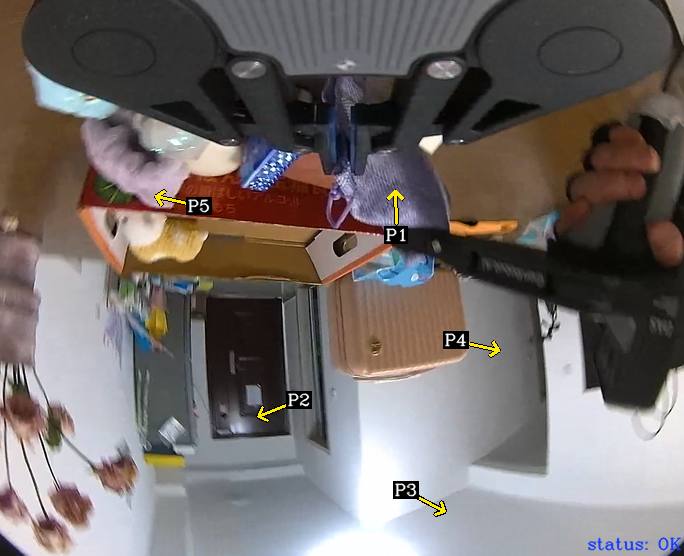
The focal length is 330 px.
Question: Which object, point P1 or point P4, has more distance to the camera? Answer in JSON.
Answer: {"value": "point P4"}

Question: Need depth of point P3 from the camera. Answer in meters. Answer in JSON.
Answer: {"value_m": 2.69}

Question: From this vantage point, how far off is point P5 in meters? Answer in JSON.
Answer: {"value_m": 0.22}

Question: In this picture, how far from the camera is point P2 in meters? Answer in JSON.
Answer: {"value_m": 4.51}

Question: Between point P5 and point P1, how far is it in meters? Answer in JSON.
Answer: {"value_m": 0.18}

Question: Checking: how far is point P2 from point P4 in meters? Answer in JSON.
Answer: {"value_m": 3.43}

